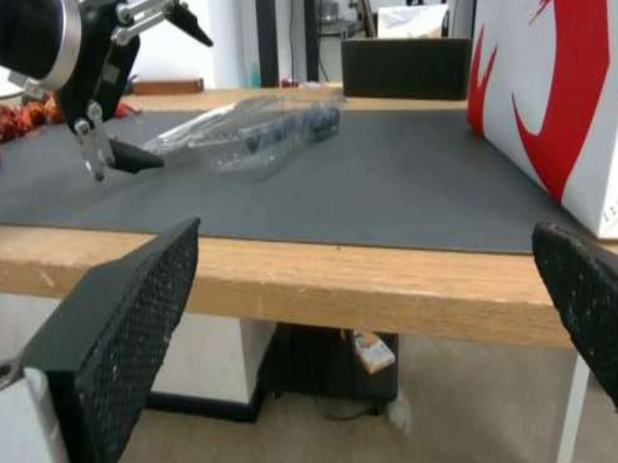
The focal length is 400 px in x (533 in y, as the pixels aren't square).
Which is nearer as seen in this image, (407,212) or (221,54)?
(407,212)

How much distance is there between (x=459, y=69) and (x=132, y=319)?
2.216 feet

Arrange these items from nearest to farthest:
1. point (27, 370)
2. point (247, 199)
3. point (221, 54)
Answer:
point (27, 370) → point (247, 199) → point (221, 54)

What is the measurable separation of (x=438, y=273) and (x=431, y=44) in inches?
20.17

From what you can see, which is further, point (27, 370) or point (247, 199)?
point (247, 199)

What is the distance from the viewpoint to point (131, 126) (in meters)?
0.618

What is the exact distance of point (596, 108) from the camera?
24.2 cm

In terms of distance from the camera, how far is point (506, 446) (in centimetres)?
107.5

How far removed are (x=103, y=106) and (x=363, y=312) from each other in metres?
0.268

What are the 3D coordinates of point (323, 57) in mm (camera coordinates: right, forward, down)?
(69, 1881, -614)

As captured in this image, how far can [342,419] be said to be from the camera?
1.188 m

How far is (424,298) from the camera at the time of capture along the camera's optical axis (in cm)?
22.3

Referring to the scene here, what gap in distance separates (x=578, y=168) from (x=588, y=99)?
3.5 centimetres

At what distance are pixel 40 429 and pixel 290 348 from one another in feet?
4.360

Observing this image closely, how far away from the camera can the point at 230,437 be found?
1173 millimetres

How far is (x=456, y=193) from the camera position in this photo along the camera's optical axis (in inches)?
13.08

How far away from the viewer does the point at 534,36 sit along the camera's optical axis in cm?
30.4

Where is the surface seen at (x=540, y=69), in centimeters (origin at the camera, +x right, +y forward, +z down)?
(18.1, 30.1, -9.5)

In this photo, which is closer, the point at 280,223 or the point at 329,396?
the point at 280,223

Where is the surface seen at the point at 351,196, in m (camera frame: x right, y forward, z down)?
(0.037, 0.345, -0.022)

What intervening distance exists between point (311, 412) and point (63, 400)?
3.981ft

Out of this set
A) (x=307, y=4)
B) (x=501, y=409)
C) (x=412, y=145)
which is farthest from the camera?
(x=307, y=4)

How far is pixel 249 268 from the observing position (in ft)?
0.856
